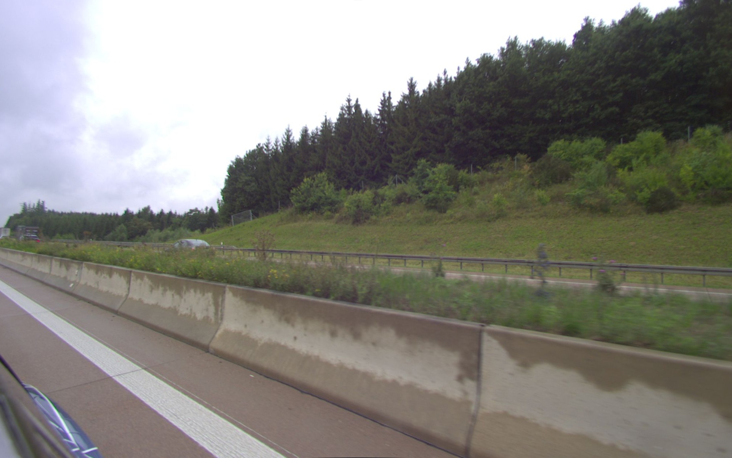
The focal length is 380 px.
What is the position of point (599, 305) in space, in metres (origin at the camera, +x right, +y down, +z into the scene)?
(1.93, 0.61, 3.08)

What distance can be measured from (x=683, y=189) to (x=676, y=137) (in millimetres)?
15210

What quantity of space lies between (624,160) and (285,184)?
4554 cm

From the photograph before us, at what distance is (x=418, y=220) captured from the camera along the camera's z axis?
120ft

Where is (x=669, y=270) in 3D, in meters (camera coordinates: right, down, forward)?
(13.00, 1.73, 15.99)

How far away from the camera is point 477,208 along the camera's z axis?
1385 inches

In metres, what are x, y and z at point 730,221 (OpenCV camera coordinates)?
(21.11, -0.36, 21.68)

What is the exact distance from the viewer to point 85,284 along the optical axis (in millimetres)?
9171

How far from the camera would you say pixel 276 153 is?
63565mm

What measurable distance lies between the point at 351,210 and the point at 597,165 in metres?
23.5

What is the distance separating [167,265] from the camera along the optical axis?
273 inches

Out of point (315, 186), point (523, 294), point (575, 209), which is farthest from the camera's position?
point (315, 186)

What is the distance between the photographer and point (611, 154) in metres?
33.2

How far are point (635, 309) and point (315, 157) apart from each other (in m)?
60.6

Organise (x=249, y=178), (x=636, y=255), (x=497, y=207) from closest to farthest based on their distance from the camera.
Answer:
(x=636, y=255) → (x=497, y=207) → (x=249, y=178)

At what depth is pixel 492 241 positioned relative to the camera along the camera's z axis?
28.4 meters

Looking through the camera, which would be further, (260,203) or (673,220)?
(260,203)

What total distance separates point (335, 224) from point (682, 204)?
30944 mm

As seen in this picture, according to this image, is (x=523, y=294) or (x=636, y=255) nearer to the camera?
(x=523, y=294)

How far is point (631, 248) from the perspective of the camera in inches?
870

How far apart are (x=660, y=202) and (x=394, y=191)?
2550 centimetres

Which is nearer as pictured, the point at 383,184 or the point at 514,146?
the point at 514,146

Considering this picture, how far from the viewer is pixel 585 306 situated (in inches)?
107
